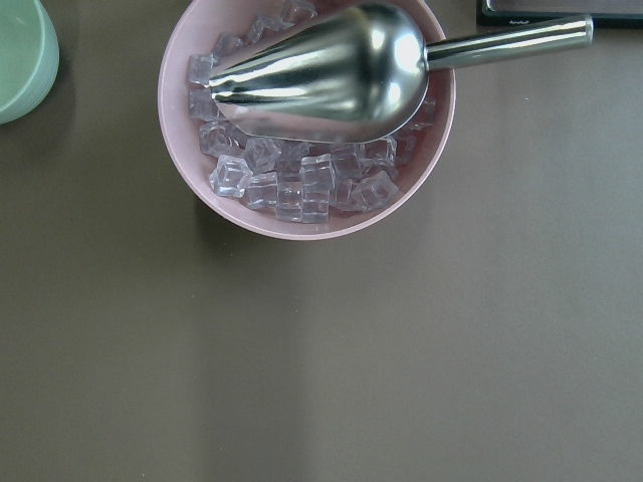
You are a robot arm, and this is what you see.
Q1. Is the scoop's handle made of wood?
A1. No, the scoop's handle is shiny metal.

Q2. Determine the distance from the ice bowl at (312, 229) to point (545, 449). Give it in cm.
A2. approx 26.6 cm

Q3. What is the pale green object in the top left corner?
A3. Part of a mint-green bowl or cup

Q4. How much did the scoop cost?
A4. The photo doesn't show what the scoop cost, so I can't tell.

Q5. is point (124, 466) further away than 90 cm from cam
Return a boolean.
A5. False

